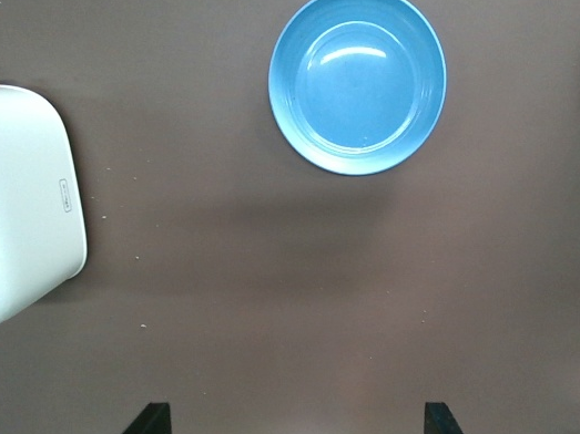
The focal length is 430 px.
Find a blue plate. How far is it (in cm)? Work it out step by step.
Position in the image: (357, 79)
Edges: (267, 80), (446, 80)
Size in pixels = 446 - 267 = 179 px
Physical size ≈ 19.8 cm
Distance from the camera = focal length · physical size / size in pixels = 430 · 19.8 / 179 = 47.6 cm
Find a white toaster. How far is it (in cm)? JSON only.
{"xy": [17, 206], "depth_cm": 40.7}
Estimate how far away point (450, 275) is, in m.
0.584
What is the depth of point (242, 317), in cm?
59.3
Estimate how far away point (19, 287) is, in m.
0.416
